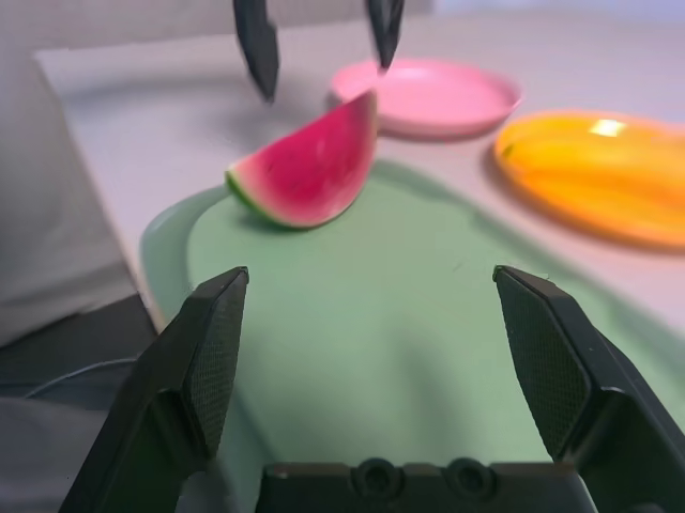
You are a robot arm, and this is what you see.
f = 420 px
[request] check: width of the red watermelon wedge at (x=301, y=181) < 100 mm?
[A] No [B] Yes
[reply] B
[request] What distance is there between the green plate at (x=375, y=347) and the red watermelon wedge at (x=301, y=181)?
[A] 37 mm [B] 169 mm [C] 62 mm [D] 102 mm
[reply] D
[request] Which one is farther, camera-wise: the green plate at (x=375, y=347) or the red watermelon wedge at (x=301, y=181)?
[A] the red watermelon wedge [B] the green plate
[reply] A
